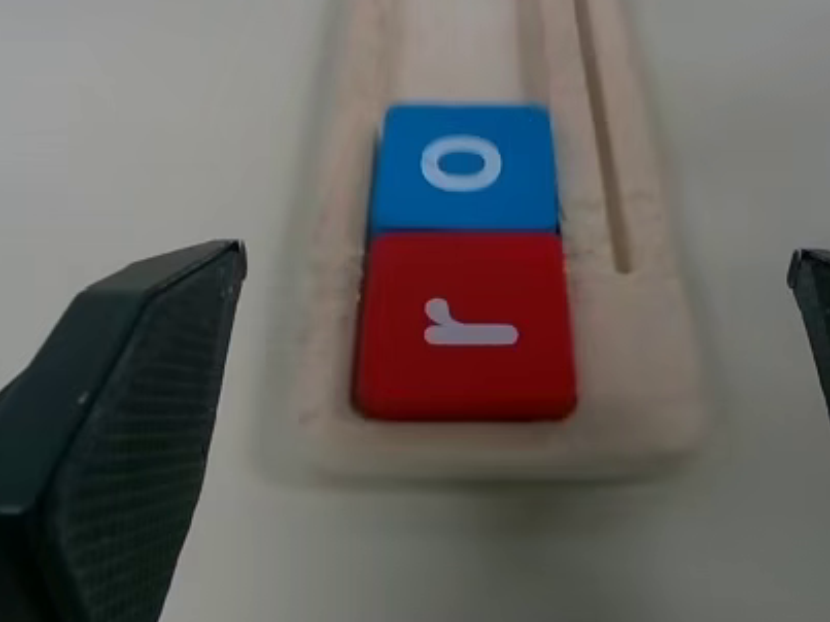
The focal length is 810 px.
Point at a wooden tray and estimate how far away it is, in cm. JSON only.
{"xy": [495, 425], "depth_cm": 12.3}
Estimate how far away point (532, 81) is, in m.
0.183
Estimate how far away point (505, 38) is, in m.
0.194
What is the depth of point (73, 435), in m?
0.060
